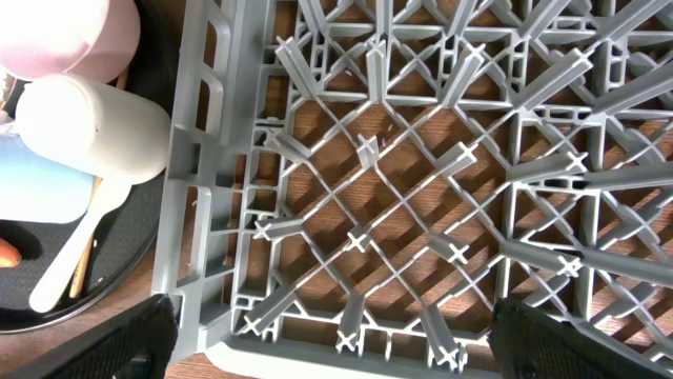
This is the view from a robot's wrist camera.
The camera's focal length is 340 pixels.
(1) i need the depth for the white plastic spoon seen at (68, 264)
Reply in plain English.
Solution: The distance between the lens and the white plastic spoon seen at (68, 264) is 0.30 m.
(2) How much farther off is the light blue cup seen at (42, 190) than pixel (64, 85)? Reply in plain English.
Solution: The range offset of the light blue cup seen at (42, 190) beyond pixel (64, 85) is 0.05 m.
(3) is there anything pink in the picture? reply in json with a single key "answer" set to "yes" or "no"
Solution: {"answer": "yes"}
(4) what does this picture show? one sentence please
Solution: a grey plastic rack with a lattice base and upright prongs sits on a wooden surface, next to a dark round container holding a few pastel dishes and utensils.
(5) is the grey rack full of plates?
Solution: no, it's empty
